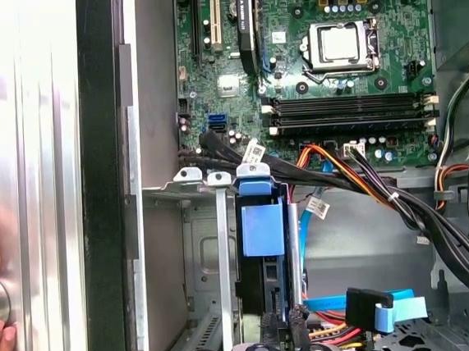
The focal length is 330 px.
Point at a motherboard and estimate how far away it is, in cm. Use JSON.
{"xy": [291, 74], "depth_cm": 31.0}
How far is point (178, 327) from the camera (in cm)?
27.0
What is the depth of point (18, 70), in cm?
33.9
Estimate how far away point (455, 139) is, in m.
0.31
